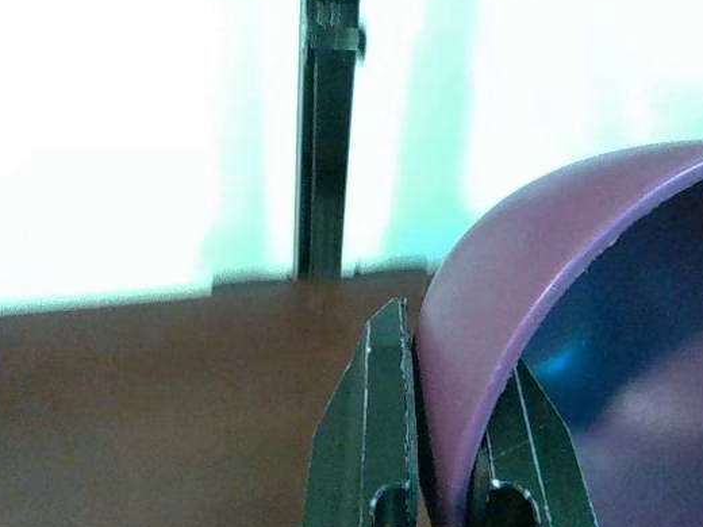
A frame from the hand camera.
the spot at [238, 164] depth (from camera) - 666 mm.
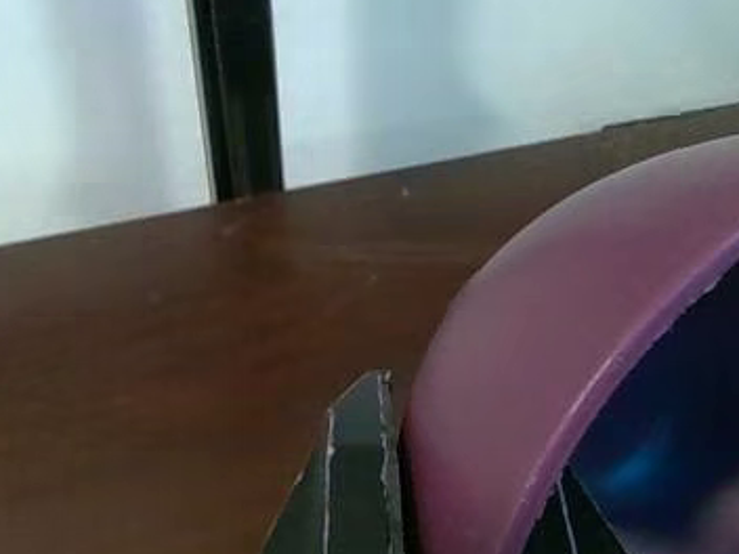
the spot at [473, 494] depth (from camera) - 71 mm.
